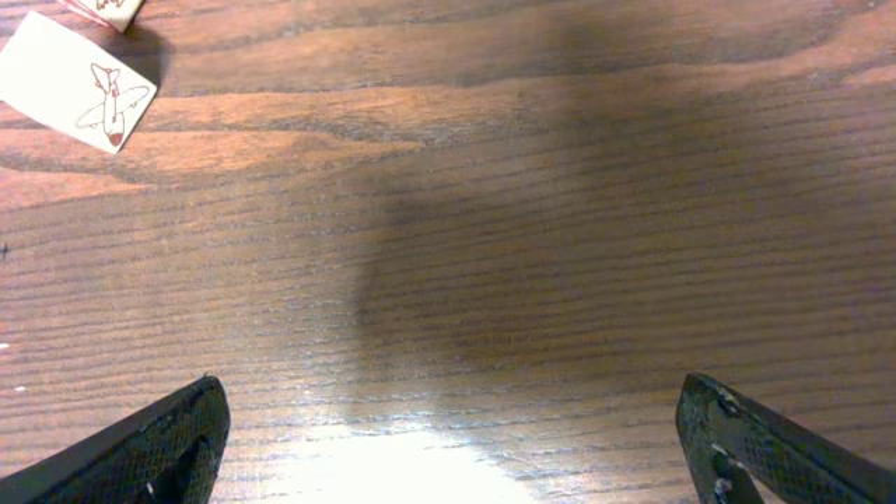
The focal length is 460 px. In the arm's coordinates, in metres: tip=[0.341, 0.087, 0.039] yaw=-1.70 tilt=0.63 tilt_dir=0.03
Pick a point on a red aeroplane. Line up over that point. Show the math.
Red aeroplane: at (77, 95)
Where the gripper would land: (462, 390)
Error right in the picture ≈ -0.124 m
Error up in the picture ≈ 0.094 m
Picture right, in the arm's axes = (cos(yaw), sin(yaw)) = (cos(-1.70), sin(-1.70)) = (-0.129, -0.992)
Picture up, in the arm's axes = (-sin(yaw), cos(yaw)) = (0.992, -0.129)
Move = error right * picture right + error up * picture up = -0.124 * (-0.129, -0.992) + 0.094 * (0.992, -0.129) = (0.109, 0.111) m
Goal = tip + move = (0.341, 0.087) + (0.109, 0.111) = (0.450, 0.198) m
Distance to move = sqrt(0.109^2 + 0.111^2) = 0.156 m
Already lined up (within 0.02 m)? 0.156 >= 0.02, so no
